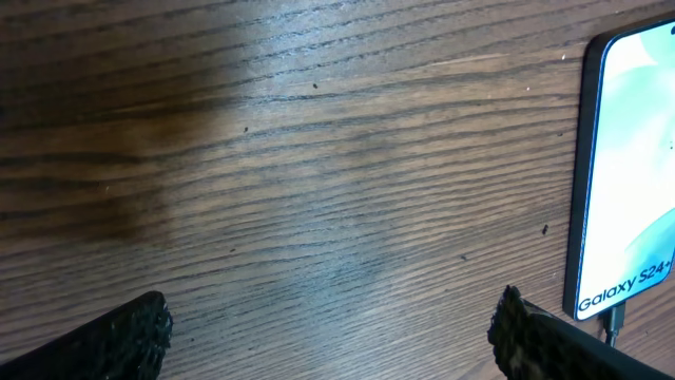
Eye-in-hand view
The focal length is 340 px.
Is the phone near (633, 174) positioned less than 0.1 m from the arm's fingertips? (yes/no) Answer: No.
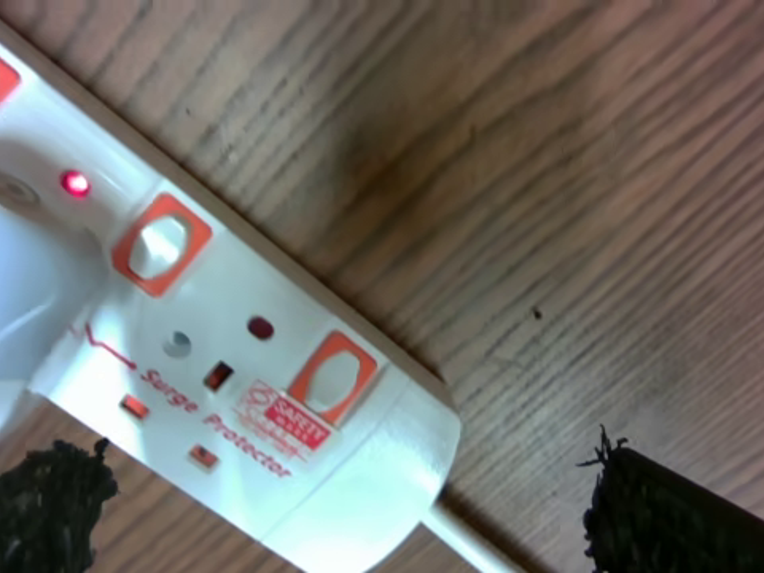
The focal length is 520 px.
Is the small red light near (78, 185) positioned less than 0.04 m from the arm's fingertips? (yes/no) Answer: No.
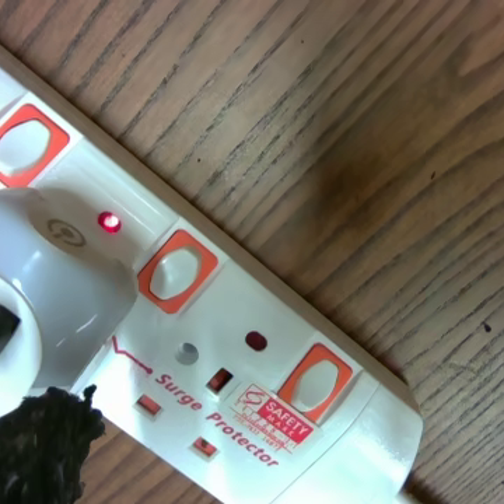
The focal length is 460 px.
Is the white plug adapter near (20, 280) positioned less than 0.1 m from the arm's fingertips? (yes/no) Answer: Yes.
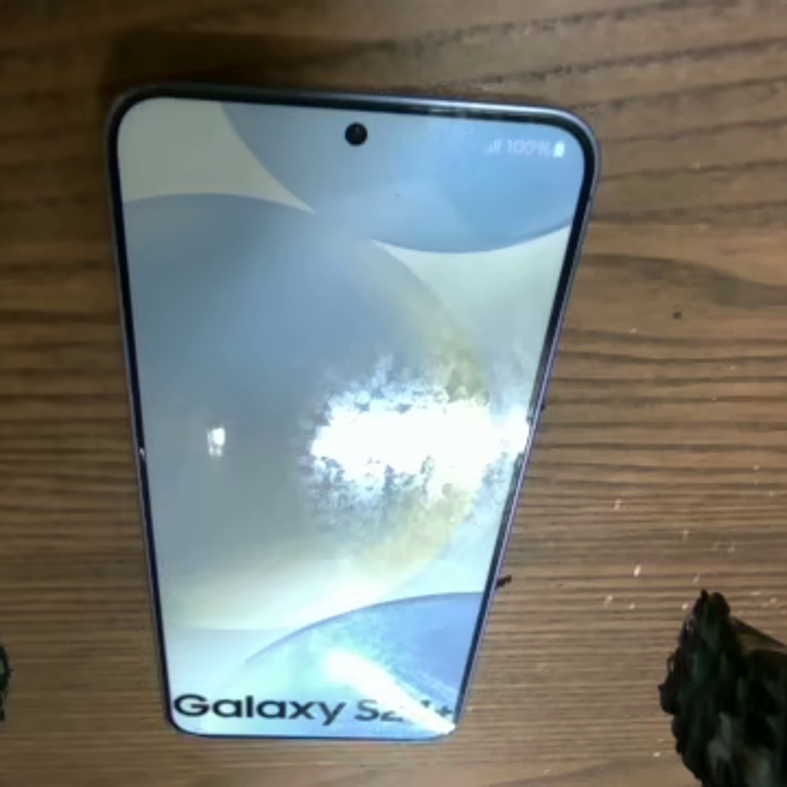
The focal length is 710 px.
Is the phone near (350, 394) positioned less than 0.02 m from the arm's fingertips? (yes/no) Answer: No.
